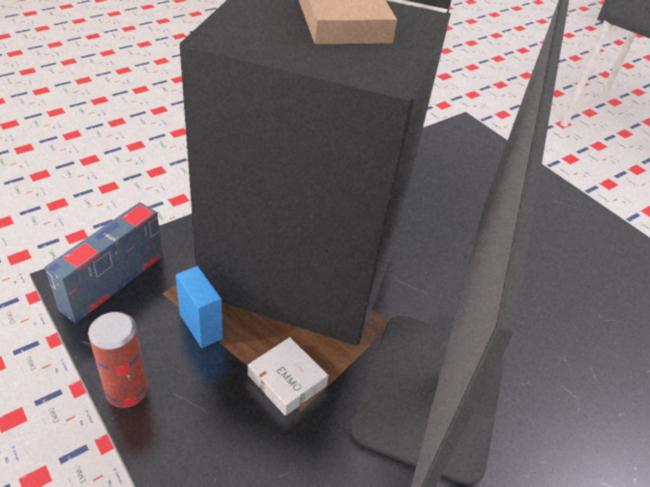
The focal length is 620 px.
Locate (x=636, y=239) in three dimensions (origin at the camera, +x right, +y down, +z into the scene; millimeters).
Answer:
(542, -8, 1112)

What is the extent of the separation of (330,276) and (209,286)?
16.2 centimetres

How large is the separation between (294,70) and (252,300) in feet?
1.23

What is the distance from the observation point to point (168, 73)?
255.7 cm

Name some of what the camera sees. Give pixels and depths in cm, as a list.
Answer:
- can (118, 358): 70.6 cm
- monitor (487, 325): 39.9 cm
- box (199, 306): 79.7 cm

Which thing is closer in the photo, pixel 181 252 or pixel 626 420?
pixel 626 420

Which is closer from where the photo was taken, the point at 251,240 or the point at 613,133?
the point at 251,240

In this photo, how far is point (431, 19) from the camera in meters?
0.74

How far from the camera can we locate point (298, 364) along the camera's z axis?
0.82 metres

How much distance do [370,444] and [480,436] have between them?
0.14 metres

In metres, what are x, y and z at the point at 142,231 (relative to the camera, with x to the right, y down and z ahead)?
(-0.267, -0.018, 0.900)

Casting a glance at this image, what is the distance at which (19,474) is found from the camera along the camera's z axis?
132.4cm

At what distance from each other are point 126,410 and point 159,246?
0.27 metres

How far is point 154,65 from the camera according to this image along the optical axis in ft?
8.52

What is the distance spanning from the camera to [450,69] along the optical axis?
2.79 metres

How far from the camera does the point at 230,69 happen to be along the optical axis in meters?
0.65

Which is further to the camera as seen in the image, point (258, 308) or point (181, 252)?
point (181, 252)

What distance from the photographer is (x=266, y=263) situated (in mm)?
830
